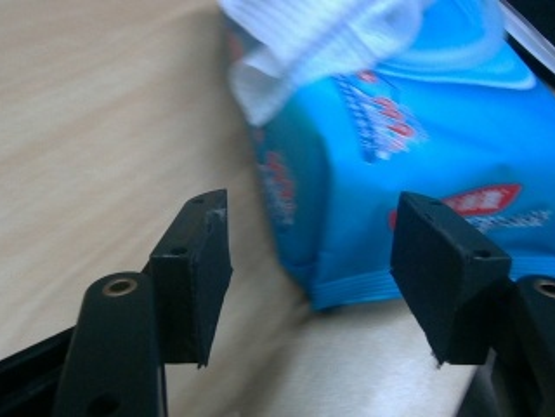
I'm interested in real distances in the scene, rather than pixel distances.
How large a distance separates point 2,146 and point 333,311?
163 mm

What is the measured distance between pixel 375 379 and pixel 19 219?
0.152m

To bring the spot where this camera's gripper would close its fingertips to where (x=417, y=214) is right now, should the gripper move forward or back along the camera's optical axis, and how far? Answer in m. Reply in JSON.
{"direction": "back", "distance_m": 0.022}

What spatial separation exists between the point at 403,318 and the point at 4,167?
182 millimetres

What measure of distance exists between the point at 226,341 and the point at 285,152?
74 millimetres

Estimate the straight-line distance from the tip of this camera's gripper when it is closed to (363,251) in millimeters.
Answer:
33

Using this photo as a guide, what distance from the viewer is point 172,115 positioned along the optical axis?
0.198 metres

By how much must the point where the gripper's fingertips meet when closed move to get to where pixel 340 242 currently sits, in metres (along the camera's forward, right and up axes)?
(0.022, 0.013, -0.005)

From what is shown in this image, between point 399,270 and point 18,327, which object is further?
point 18,327

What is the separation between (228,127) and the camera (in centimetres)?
20.0

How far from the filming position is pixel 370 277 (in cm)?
14.3

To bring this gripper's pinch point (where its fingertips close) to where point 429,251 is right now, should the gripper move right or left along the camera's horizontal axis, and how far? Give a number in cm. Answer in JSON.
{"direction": "right", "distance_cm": 2.5}

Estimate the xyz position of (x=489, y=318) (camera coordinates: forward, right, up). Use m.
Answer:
(0.074, 0.042, -0.022)

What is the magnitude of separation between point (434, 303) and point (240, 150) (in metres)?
0.132

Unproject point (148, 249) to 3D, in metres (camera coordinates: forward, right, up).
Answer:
(0.153, -0.053, -0.017)

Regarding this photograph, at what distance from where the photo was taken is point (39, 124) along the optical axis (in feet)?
0.589

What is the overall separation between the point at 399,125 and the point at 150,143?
11.7 cm

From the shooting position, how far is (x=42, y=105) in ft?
0.613

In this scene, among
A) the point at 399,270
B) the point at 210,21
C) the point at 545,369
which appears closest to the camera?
the point at 545,369

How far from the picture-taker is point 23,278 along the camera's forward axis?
138 mm

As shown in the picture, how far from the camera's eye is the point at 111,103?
196 mm

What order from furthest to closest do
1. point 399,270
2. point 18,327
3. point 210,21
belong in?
point 210,21 > point 18,327 > point 399,270

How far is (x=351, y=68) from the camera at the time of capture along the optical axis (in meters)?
0.153

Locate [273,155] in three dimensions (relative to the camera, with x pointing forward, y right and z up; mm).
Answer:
(154, -2, 22)

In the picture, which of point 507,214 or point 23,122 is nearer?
point 507,214

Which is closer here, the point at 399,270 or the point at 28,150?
the point at 399,270

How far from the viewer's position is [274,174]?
15.5 centimetres
